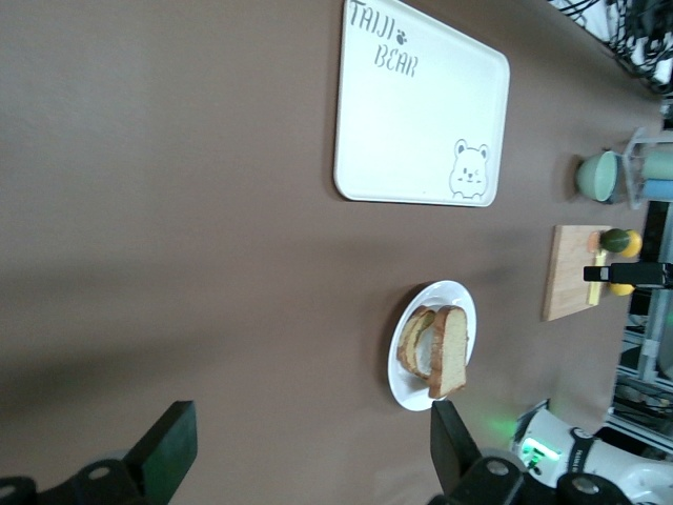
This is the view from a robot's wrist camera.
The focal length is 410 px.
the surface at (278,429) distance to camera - 533mm.
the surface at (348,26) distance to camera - 500mm.
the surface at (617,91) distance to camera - 1082mm.
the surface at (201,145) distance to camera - 412mm.
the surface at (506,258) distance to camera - 846mm.
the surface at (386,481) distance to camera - 702mm.
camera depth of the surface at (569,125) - 935mm.
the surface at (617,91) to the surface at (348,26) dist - 950mm.
